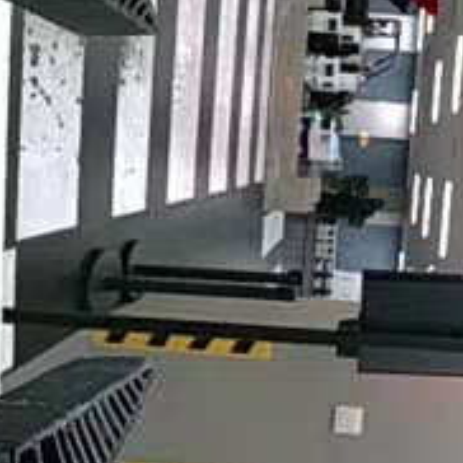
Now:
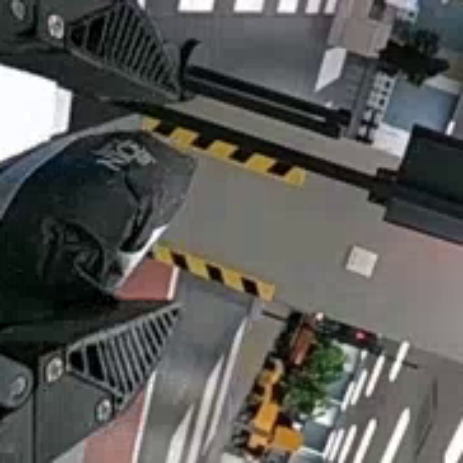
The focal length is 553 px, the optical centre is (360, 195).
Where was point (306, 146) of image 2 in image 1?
[263, 317]
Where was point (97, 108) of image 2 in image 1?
[44, 332]
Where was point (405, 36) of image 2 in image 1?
[336, 185]
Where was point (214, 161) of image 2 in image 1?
[174, 355]
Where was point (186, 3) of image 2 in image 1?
[119, 208]
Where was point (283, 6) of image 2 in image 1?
[214, 187]
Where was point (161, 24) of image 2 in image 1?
[96, 234]
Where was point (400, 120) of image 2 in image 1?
[351, 264]
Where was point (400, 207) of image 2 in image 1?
[370, 354]
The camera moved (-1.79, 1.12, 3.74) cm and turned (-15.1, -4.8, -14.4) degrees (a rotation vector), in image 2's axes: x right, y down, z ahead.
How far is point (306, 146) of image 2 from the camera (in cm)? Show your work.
In image 1: (263, 317)
Lens distortion: small
With the camera's turn undone = (263, 317) rotated by (15.1, 4.8, 14.4) degrees = (303, 149)
Shift in x = 303 − 306 = -3 px, too small to triangulate
Depth by eye ≈ 256.2 cm
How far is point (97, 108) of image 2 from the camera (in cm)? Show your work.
In image 1: (44, 332)
Lens distortion: small
With the camera's turn undone = (44, 332) rotated by (15.1, 4.8, 14.4) degrees = (101, 110)
Shift in x = 101 − 97 = 4 px, too small to triangulate
Depth by eye ≈ 209.1 cm
